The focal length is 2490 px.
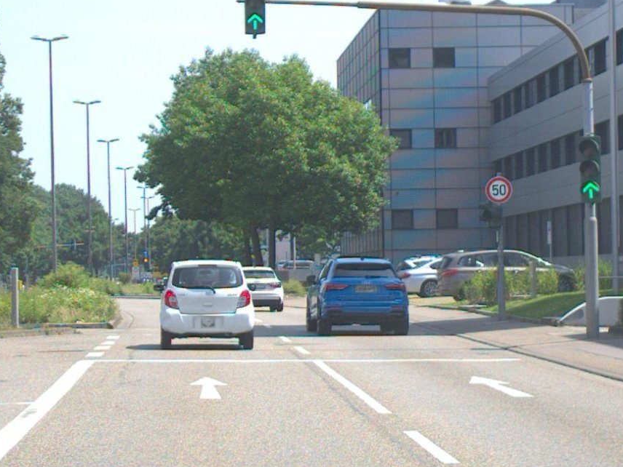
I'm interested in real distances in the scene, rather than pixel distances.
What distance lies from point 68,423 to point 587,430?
4.75 m

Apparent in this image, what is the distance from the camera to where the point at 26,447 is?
1986 cm

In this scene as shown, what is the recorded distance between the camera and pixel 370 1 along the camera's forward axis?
42856 mm

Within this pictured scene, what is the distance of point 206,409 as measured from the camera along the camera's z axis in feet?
81.9

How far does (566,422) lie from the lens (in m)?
23.1

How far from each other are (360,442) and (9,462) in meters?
3.40

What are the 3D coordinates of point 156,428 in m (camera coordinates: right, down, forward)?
(-1.36, 1.71, 21.94)

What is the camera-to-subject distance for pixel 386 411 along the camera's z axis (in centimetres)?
2461

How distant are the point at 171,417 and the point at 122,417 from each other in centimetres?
48

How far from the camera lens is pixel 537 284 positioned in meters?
67.8

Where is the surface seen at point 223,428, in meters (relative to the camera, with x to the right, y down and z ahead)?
(-0.78, 1.71, 21.94)

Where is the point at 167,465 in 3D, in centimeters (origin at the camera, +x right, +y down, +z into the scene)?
(-105, 169, 1820)

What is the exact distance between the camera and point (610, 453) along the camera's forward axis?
756 inches

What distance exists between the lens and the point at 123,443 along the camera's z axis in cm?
2010

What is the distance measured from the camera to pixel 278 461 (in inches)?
727
